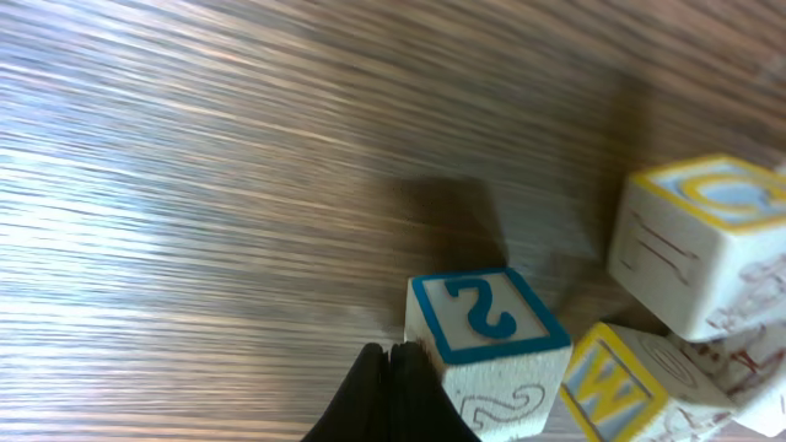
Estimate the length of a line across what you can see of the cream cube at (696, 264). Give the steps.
True span ≈ 4.4 cm
Endpoints: (696, 160), (696, 340)
Span in the image = 340 - 160 = 180 px
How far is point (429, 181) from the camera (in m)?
0.089
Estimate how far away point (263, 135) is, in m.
0.077
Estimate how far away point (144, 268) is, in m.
0.085
